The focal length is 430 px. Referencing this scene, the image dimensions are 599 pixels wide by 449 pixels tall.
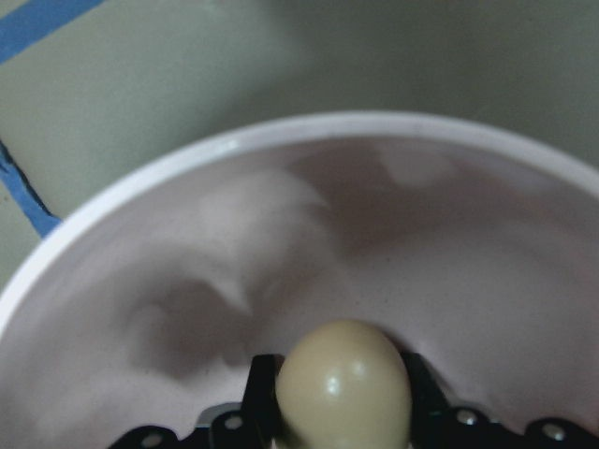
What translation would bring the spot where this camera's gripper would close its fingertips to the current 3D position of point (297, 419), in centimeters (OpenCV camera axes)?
(-1.4, -0.2, -3.5)

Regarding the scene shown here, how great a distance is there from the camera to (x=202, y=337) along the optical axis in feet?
0.49

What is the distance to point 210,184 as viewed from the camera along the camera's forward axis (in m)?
0.14

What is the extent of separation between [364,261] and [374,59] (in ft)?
0.20

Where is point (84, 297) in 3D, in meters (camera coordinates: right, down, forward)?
(-0.076, 0.025, 0.151)

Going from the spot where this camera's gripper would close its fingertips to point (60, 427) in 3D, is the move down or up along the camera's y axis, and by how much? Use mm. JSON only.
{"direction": "down", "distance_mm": 20}

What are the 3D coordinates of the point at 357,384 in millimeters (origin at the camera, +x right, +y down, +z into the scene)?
(15, 44, 121)

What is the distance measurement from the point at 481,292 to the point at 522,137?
5.0 cm

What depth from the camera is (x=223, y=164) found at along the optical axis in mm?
136

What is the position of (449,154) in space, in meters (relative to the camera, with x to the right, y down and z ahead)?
(0.045, -0.022, 0.131)

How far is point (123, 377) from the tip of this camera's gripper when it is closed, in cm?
7.9

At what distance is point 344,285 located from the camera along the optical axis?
0.471 feet

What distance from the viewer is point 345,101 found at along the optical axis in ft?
0.43

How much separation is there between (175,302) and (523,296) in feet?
0.36

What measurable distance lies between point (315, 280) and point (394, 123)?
2.19 inches

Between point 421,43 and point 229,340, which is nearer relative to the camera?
point 421,43

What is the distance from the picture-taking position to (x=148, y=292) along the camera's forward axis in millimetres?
149

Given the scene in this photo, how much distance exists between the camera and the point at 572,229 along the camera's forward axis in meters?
0.13

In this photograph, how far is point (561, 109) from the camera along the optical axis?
0.432 feet

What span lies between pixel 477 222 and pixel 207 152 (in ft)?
0.28

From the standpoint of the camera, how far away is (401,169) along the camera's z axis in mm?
133

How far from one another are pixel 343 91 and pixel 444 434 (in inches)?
3.83

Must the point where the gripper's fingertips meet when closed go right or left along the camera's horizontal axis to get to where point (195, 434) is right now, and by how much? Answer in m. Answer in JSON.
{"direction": "left", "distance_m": 0.040}
